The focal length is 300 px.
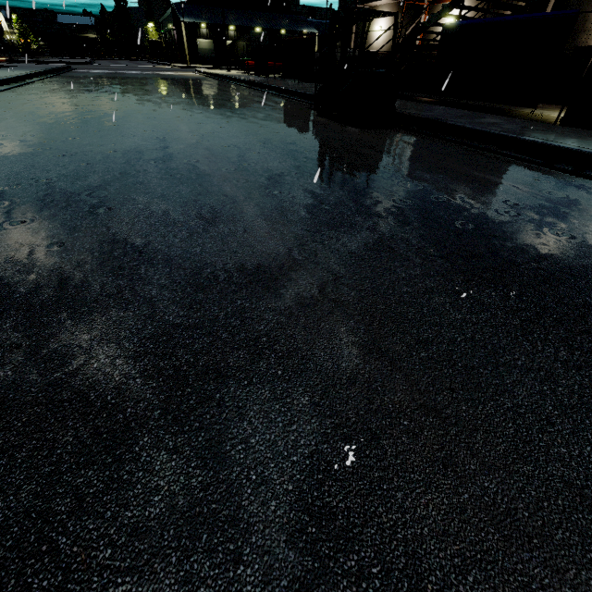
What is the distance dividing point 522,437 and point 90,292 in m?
2.54

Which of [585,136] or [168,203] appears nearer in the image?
[168,203]

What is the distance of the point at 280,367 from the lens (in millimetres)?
1543

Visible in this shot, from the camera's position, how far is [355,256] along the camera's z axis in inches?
97.0

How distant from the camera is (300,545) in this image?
98 centimetres

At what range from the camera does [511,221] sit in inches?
124

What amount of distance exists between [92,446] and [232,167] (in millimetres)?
4023

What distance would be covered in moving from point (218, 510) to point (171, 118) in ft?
29.3

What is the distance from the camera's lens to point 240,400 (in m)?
1.39

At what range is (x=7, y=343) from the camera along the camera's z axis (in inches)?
63.2

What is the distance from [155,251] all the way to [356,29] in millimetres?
31431

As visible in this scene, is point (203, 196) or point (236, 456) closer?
point (236, 456)

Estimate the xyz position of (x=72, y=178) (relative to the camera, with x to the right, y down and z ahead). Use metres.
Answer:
(-2.81, -1.47, 3.73)

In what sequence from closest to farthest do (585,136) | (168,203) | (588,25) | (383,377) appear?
(383,377) < (168,203) < (585,136) < (588,25)

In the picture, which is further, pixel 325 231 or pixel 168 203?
pixel 168 203

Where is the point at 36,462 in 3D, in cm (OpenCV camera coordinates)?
(-101, 64, 115)

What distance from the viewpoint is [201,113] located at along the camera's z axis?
8539mm

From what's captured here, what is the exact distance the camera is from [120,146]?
5.12 metres

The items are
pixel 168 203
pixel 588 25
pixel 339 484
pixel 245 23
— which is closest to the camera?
pixel 339 484

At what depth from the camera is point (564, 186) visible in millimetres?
4215

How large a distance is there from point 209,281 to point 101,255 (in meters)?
0.97

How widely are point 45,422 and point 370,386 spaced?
1.46 m

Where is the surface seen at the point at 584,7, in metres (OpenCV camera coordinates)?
(11.99, -11.99, 12.32)
